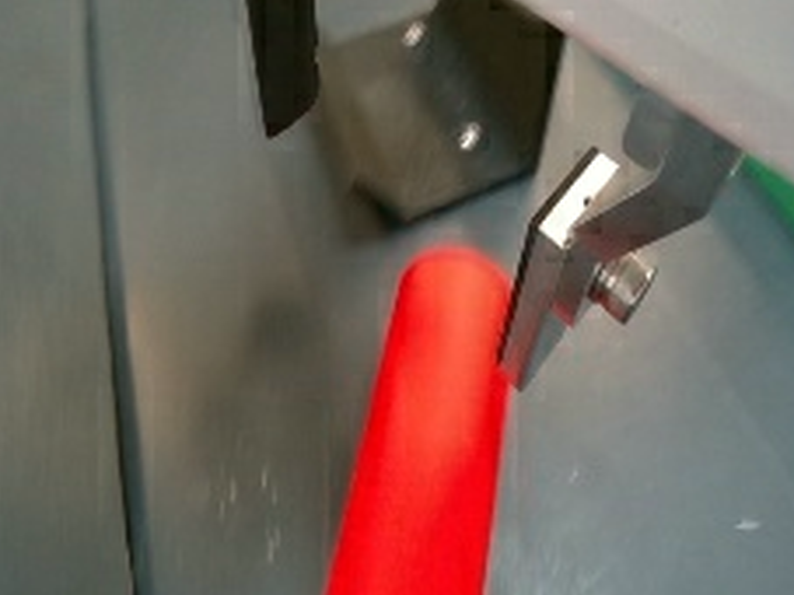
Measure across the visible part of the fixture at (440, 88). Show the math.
Actual span ~ 11.9 cm
Opposite edges: (392, 22), (508, 181)
Apparent span = sqrt((508 - 392)**2 + (181 - 22)**2) = 197 px
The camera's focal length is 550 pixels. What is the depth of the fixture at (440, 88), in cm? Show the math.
Distance = focal length * actual span / apparent span = 550 * 11.9 / 197 = 33.2 cm
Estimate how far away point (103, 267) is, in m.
0.269
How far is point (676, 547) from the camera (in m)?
0.206
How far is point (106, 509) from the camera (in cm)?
20.7
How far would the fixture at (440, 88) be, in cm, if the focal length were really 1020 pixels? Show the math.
Distance = focal length * actual span / apparent span = 1020 * 11.9 / 197 = 61.6 cm
